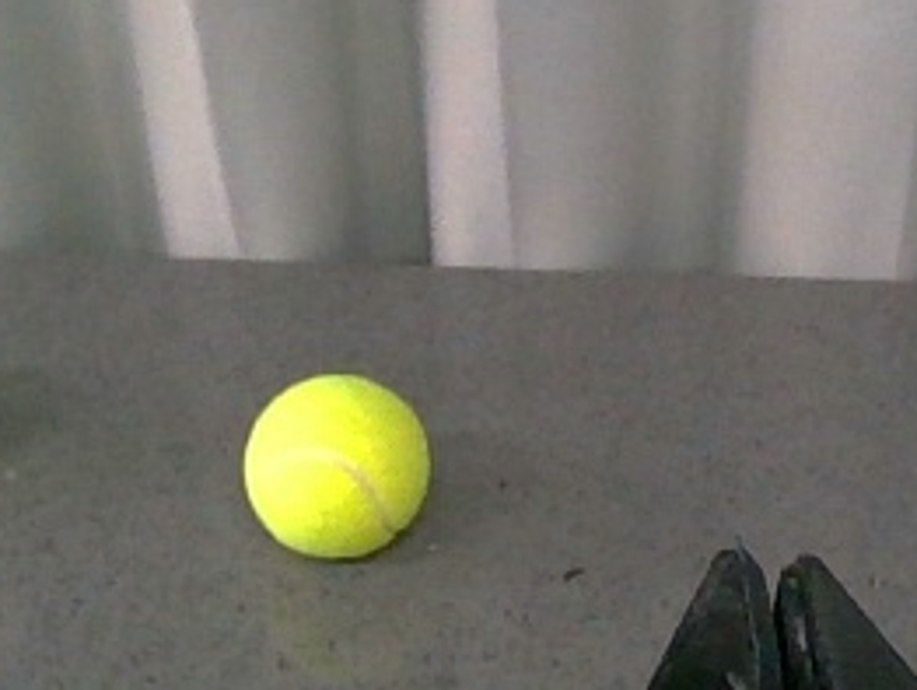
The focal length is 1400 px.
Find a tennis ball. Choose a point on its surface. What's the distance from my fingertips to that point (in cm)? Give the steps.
Where the fingertips would meet: at (734, 593), depth ≈ 10.0 cm
Tennis ball: at (337, 446), depth ≈ 49.6 cm
Ahead = object depth - fingertip depth = 49.6 - 10.0 = 39.6 cm
Right of the fingertips ≈ -11.0 cm
Down from the fingertips ≈ 3.7 cm
Straight-line distance = sqrt(ahead^2 + right^2 + down^2) = sqrt(39.6^2 + (-11.0)^2 + 3.7^2) = 41.3 cm
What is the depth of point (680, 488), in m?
0.57
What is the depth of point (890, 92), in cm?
67.9
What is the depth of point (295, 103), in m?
0.69
